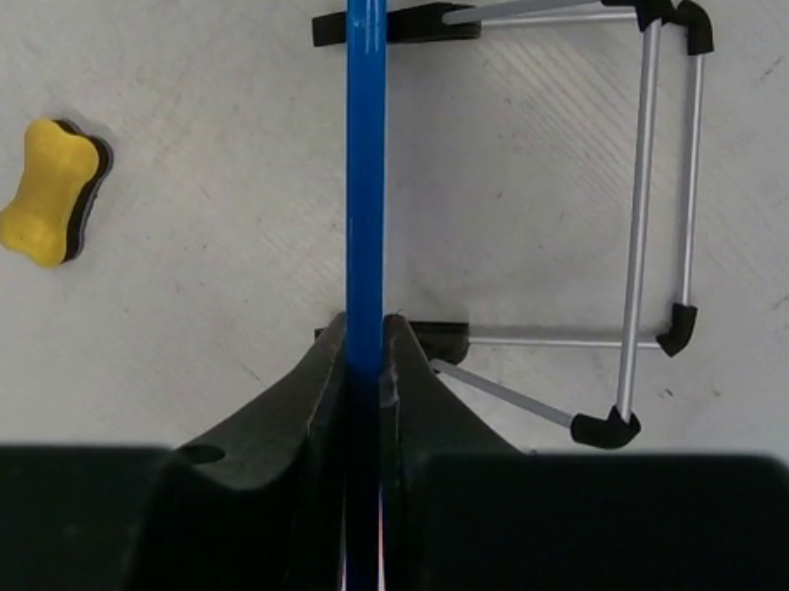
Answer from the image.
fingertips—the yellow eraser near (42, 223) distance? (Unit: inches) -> 10.2 inches
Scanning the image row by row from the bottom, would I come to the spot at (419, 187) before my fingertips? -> no
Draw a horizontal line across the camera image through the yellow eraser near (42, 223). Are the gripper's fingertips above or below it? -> below
